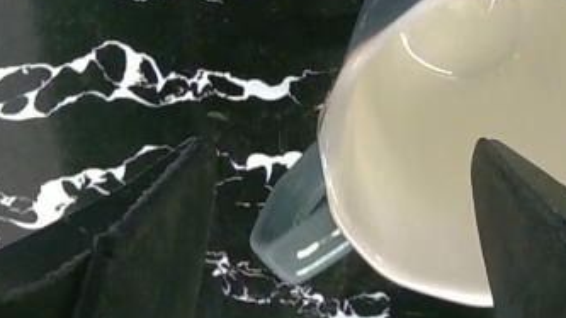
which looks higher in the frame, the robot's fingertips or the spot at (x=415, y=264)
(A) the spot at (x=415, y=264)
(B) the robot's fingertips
(B) the robot's fingertips
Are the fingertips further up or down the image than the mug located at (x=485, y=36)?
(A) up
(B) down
(B) down
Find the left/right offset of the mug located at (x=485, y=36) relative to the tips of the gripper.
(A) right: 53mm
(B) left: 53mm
(A) right: 53mm
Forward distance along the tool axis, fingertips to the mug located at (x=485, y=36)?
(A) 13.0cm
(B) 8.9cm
(B) 8.9cm
